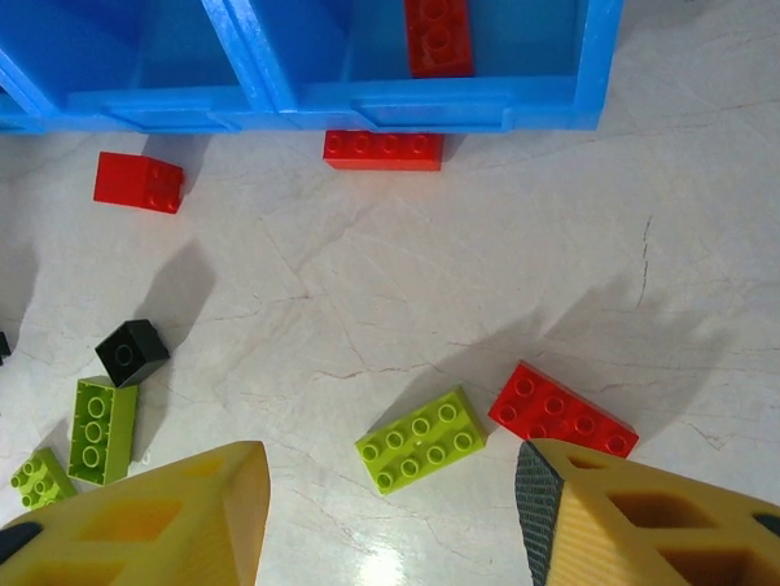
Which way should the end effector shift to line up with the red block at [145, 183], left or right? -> left
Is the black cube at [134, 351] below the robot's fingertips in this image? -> nope
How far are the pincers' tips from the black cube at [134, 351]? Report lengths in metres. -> 0.272
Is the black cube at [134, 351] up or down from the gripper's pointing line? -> down
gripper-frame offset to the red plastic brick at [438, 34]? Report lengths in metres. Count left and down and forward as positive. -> -0.025, -0.069, +0.224
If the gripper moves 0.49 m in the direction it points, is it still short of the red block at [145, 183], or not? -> nope
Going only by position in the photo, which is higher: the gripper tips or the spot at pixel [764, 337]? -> the spot at pixel [764, 337]
